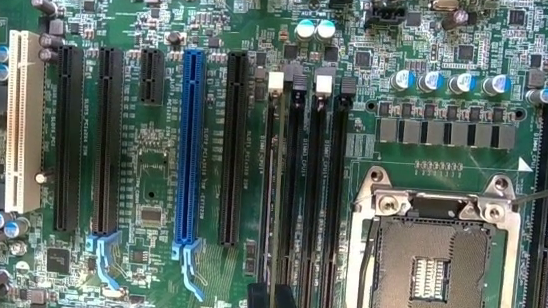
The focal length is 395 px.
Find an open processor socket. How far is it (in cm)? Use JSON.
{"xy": [434, 273], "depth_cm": 18.5}
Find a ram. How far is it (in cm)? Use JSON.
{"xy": [271, 204], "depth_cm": 19.0}
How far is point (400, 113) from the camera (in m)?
0.18
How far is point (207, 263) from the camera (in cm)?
19.5
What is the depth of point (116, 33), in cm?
19.3
